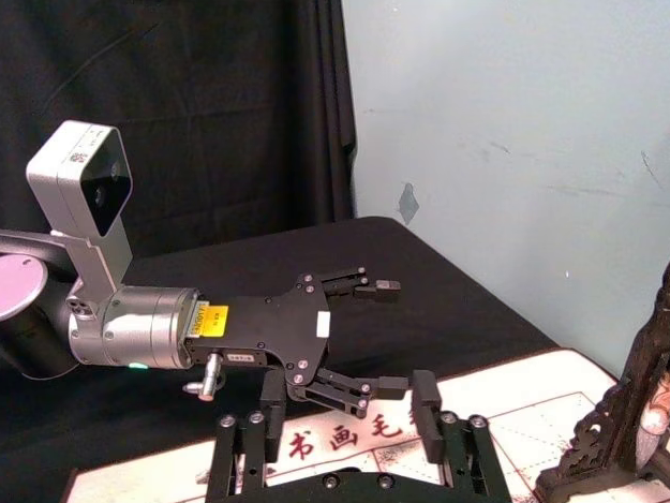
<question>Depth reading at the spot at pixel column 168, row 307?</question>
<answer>0.282 m</answer>
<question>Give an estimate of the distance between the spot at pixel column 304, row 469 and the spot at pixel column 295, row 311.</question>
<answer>0.142 m</answer>
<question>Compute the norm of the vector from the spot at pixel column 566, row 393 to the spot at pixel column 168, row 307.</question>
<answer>0.350 m</answer>
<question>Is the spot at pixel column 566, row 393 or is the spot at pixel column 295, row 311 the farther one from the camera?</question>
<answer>the spot at pixel column 566, row 393</answer>
